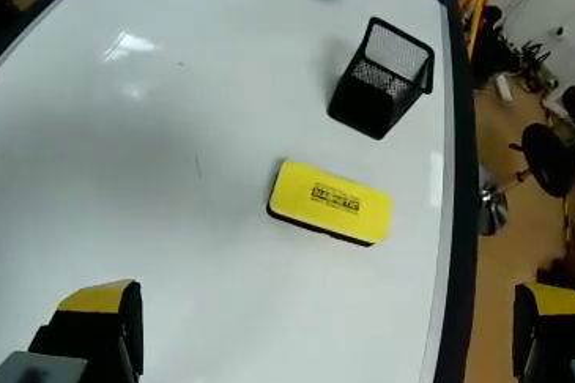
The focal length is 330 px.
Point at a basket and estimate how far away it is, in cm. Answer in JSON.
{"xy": [388, 74], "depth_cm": 29.6}
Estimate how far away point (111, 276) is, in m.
0.21
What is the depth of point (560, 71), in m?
2.51
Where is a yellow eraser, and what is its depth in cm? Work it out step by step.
Position in the image: (311, 199)
Opposite edges: (274, 185), (389, 224)
Size in the image = √((389 − 274)² + (224 − 185)²) = 121 px
Real size ≈ 11.0 cm
Depth = focal length × real size ÷ size in the image = 330 × 11.0 ÷ 121 = 30.0 cm
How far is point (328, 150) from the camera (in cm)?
34.8
